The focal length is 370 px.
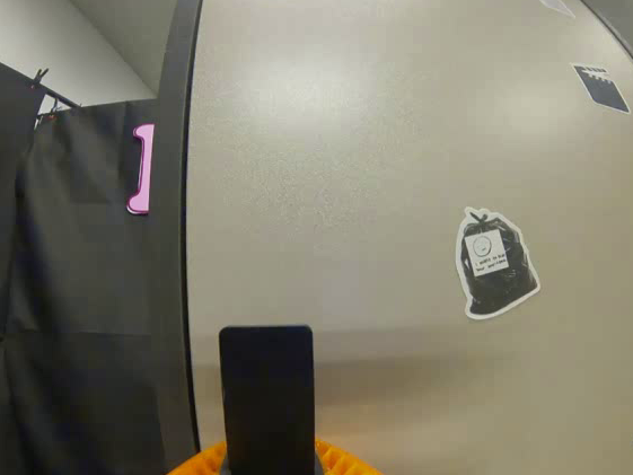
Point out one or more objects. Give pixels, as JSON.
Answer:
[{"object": "pale cabinet door", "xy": [405, 144]}]

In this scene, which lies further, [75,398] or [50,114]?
[50,114]

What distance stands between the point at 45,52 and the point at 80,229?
4.291ft

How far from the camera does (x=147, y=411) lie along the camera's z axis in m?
0.611

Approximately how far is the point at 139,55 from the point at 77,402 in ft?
8.625

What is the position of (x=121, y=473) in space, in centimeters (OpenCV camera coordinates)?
(-40.9, 56.6, 54.8)

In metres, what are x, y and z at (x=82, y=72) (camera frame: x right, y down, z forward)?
(-1.240, -1.121, 1.568)

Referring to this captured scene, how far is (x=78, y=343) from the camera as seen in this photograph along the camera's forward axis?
64.7 cm

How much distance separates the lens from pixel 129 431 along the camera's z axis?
0.589 meters

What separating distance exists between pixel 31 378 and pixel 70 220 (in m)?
0.459

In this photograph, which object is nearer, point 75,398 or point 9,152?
point 75,398

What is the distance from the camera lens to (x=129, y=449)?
0.573 meters

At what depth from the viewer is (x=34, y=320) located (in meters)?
0.647

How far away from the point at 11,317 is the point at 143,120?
0.776 metres

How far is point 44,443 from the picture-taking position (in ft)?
1.711

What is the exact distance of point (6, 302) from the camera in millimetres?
631

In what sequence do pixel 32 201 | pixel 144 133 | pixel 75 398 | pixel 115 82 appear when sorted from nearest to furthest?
pixel 75 398 < pixel 32 201 < pixel 144 133 < pixel 115 82

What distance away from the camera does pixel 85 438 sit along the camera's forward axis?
1.845 ft
